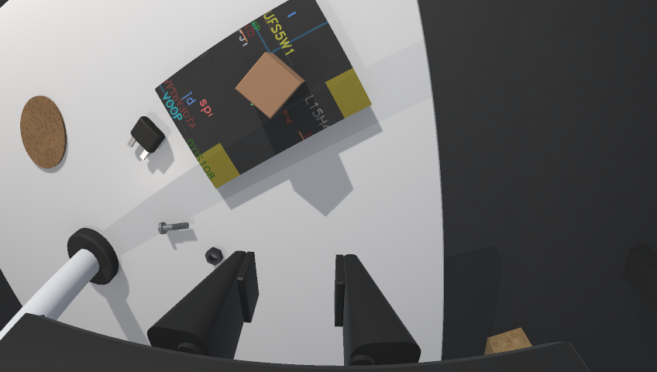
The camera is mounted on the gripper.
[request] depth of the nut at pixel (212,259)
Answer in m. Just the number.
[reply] 0.391
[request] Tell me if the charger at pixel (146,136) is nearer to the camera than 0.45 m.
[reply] Yes
